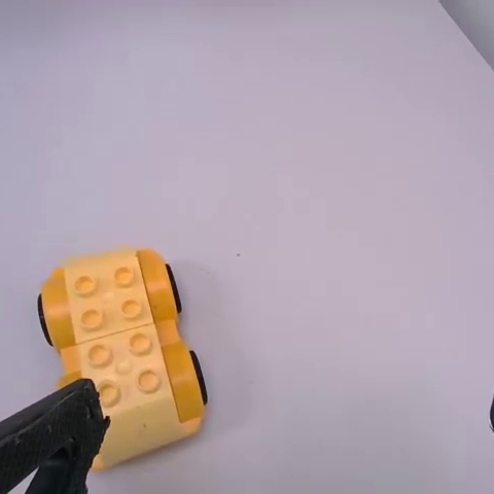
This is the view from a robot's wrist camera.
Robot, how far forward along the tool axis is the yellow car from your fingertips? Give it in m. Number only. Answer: 0.060
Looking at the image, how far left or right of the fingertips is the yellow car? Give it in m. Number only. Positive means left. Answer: 0.071
